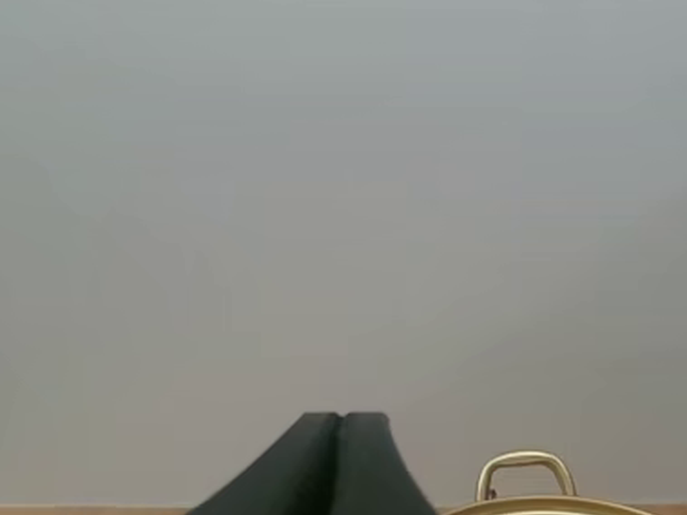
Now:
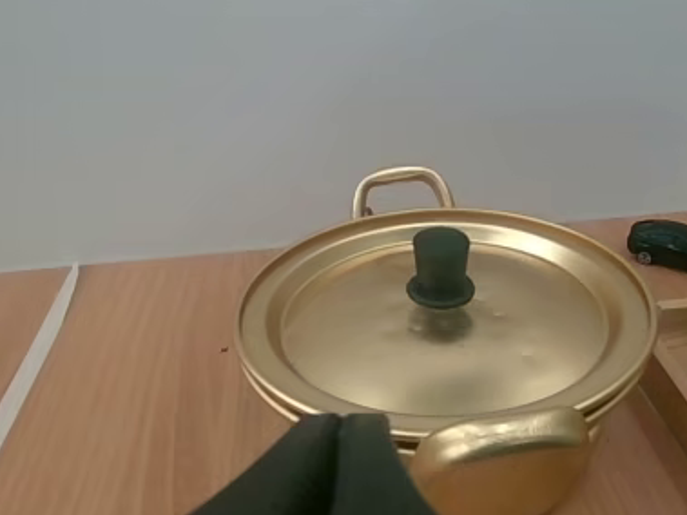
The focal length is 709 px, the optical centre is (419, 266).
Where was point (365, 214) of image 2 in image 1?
[489, 497]
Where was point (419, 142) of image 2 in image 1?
[539, 416]
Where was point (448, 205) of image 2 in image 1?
[570, 493]
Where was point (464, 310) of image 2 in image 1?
out of view
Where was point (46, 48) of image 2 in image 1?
[218, 314]
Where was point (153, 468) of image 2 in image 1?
out of view
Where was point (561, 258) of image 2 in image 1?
out of view
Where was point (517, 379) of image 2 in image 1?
out of view
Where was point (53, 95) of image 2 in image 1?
[216, 353]
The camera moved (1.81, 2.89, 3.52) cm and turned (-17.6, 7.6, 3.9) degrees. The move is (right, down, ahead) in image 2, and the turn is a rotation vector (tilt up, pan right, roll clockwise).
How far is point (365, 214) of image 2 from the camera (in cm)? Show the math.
Same point in image 1: (489, 497)
Lens distortion: small
Without the rotation = (489, 497) rotated by (17.6, -7.6, -3.9) degrees = (400, 269)
Shift in y = 269 − 214 = 55 px
Pixels from centre = 269 − 266 = 3 px
Depth = (focal length × move down − pixels from centre × move ahead) ÷ shift = (709 × 2.89 − 3 × 3.52) ÷ 55 = (2049.01 − 10.56) ÷ 55 = 2038.45 ÷ 55 = 37.1 cm
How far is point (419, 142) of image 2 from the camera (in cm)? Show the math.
Same point in image 1: (539, 416)
Lens distortion: small
Without the rotation = (539, 416) rotated by (17.6, -7.6, -3.9) degrees = (444, 190)
Shift in y = 190 − 142 = 48 px
Pixels from centre = 190 − 266 = -76 px
Depth = (focal length × move down − pixels from centre × move ahead) ÷ shift = (709 × 2.89 − (-76) × 3.52) ÷ 48 = (2049.01 − (-267.52)) ÷ 48 = 2316.53 ÷ 48 = 48.3 cm
